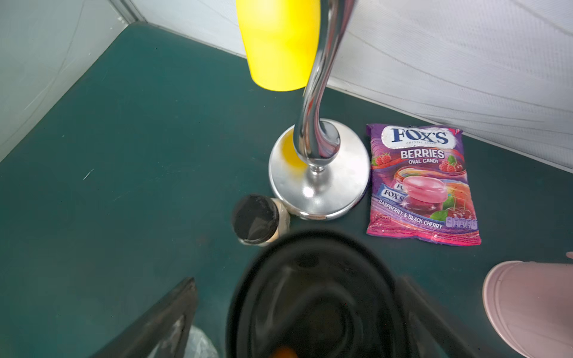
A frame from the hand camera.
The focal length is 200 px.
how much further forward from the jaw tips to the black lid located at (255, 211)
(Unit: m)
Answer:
0.091
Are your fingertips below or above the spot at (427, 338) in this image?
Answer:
above
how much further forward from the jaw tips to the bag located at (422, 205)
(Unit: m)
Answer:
0.148
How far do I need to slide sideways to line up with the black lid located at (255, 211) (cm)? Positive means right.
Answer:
-3.5
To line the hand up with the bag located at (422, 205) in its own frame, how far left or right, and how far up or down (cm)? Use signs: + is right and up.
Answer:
+16.2, -5.6
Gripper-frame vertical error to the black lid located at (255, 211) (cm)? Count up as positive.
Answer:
-2.4
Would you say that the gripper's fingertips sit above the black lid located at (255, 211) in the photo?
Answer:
no
